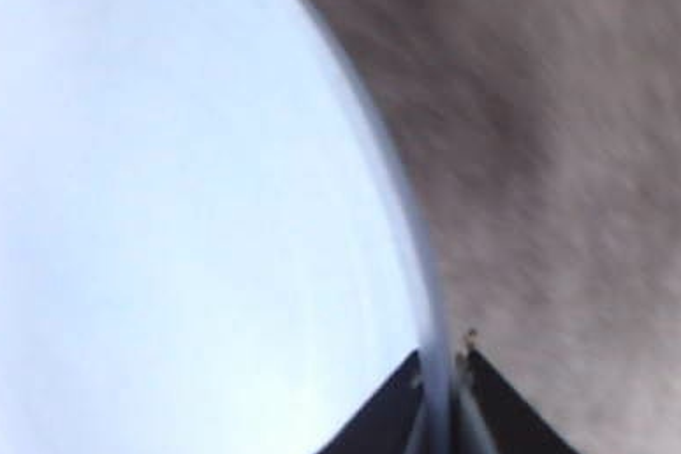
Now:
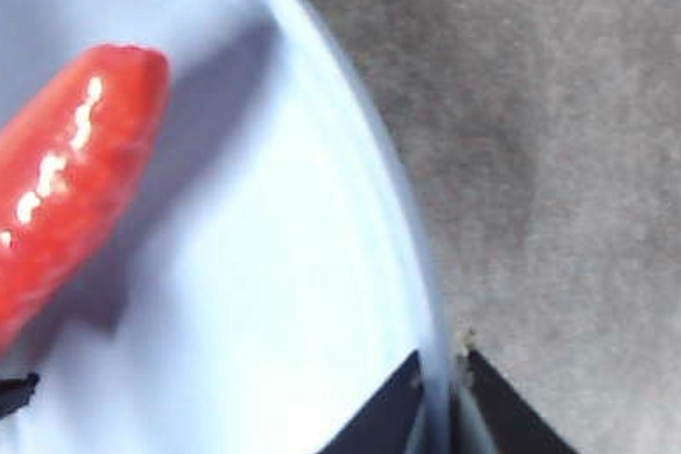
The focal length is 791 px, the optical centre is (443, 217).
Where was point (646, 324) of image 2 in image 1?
[639, 286]
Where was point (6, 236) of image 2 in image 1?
moved
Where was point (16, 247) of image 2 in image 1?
moved
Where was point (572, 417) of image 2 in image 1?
[562, 386]
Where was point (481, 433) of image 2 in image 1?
on the gripper
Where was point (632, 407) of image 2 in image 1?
[626, 374]
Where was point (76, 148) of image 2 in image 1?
moved
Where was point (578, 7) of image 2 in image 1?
out of view
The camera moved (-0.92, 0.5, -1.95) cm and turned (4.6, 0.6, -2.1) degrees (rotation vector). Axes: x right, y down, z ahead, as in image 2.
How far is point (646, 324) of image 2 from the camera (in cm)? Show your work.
In image 1: (639, 286)
Lens distortion: small
Without the rotation = (639, 286) rotated by (-4.6, -0.6, 2.1) degrees = (628, 357)
Shift in y = 357 - 324 = 33 px
Pixels from centre = 357 - 217 = 140 px
Depth = (focal length * move down - pixels from centre * move ahead) / shift = (791 * 0.5 - 140 * (-1.95)) / 33 = (395.5 - (-273)) / 33 = 668.5 / 33 = 20.3 cm
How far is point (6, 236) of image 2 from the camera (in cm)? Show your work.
In image 1: it moved, so can't triangulate
Estimated depth ~ 15.3 cm
